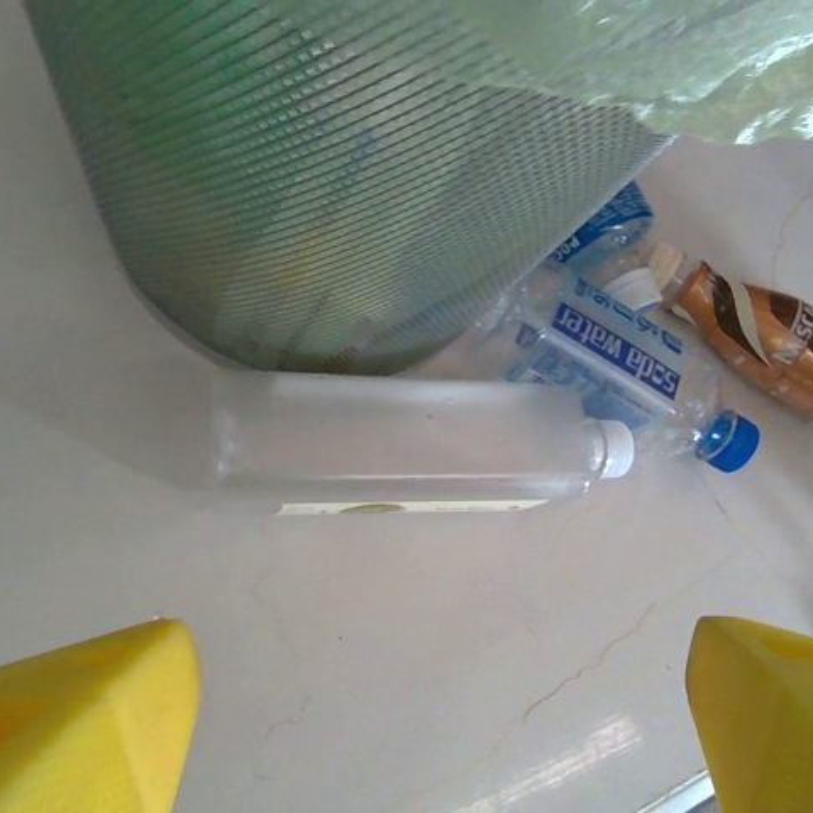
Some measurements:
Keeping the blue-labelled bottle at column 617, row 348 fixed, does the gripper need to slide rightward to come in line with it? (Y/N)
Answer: Y
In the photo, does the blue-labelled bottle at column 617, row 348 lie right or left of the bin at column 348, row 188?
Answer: right
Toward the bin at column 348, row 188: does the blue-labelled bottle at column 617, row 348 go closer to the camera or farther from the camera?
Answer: closer
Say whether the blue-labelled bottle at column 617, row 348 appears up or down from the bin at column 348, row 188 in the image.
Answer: down
